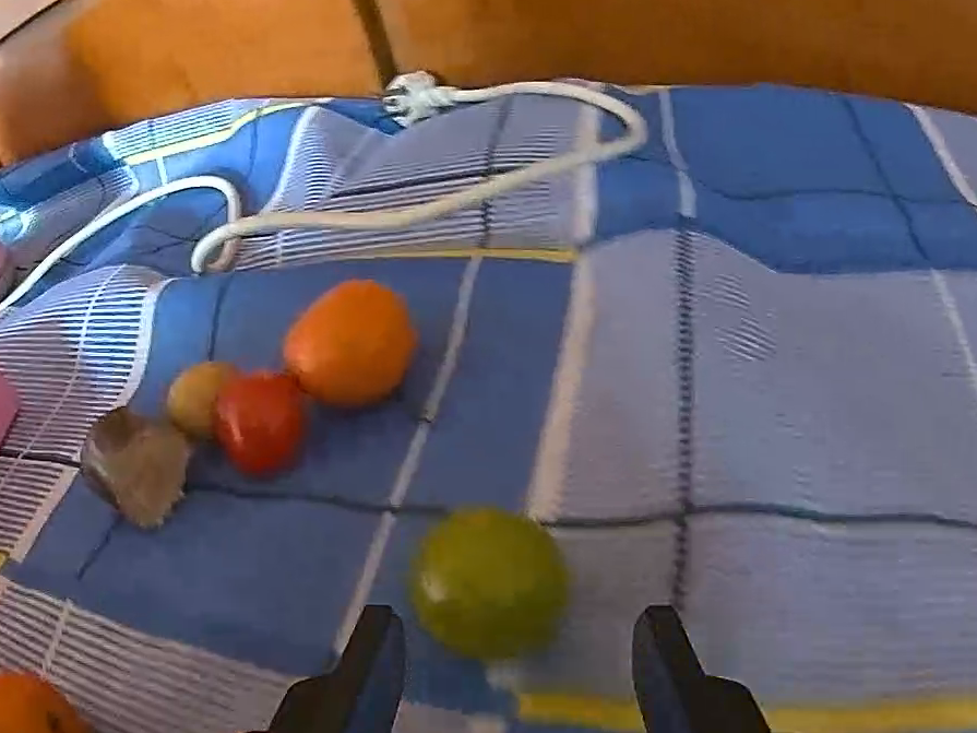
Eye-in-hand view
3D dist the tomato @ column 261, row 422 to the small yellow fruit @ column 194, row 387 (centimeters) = 3.1
